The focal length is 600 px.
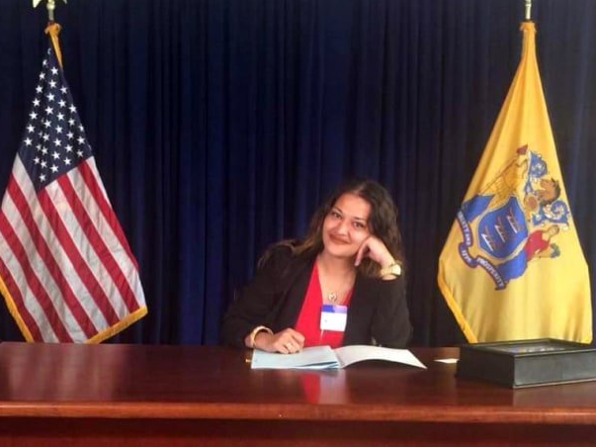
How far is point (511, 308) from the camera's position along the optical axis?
104 inches

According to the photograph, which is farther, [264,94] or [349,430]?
[264,94]

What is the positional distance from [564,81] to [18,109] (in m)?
2.69

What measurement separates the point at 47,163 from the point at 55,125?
0.18 metres

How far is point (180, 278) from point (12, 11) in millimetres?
1552

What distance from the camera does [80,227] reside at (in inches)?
106

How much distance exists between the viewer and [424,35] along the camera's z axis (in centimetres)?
293

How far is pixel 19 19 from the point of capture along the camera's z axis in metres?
2.91

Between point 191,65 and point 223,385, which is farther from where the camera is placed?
point 191,65

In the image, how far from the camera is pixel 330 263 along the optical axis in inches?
84.6

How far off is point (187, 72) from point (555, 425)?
2.27m

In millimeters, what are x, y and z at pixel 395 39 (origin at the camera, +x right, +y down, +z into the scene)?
(477, -899, 2928)

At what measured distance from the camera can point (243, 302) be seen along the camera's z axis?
6.78ft

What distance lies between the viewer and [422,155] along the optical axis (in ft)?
9.71

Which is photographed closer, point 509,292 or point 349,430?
point 349,430

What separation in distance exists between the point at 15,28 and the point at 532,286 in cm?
273

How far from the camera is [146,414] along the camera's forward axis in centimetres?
119

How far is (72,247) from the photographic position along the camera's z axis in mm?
2660

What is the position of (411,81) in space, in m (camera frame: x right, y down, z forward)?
(0.56, -0.69, 2.94)

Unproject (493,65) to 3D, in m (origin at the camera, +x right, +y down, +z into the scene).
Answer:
(0.96, -0.77, 2.95)

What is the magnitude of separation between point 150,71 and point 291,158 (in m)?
0.81
